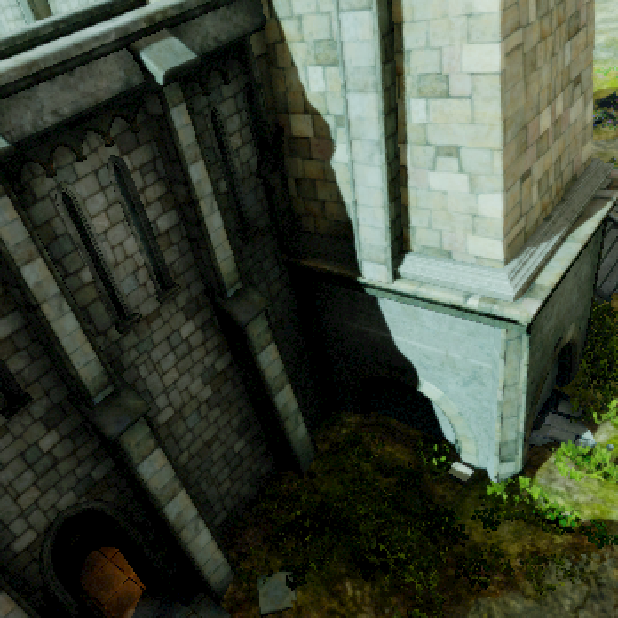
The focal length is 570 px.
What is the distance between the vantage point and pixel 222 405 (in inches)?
469

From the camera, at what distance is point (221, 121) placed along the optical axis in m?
10.4

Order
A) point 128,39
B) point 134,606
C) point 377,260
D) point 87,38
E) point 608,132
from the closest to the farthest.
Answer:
point 87,38
point 128,39
point 377,260
point 134,606
point 608,132

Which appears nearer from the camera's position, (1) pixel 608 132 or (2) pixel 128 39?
(2) pixel 128 39

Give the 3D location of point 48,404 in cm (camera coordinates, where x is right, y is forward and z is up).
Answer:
(-422, 882, -156)

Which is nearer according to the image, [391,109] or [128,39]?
[128,39]

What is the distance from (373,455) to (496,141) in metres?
7.41

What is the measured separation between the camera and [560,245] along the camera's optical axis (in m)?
10.9

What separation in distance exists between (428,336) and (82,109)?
24.4 feet

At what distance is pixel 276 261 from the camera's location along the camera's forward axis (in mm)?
12447

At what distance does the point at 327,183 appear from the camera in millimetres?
11350

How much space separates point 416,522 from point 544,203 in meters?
6.84

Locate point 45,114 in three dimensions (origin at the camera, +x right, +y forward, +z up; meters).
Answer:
(-3.57, 7.64, 2.59)

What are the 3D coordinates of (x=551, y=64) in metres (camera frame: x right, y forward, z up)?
(3.88, 9.79, 3.90)

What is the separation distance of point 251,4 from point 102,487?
29.1 feet

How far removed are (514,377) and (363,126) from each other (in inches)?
208

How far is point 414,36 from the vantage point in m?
8.92

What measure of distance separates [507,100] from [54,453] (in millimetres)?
8949

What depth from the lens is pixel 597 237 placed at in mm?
12815

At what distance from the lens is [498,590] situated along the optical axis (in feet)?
35.0

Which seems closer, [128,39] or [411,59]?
[128,39]

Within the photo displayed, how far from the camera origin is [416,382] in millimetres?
12576

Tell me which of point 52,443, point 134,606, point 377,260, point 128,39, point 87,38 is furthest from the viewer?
point 134,606
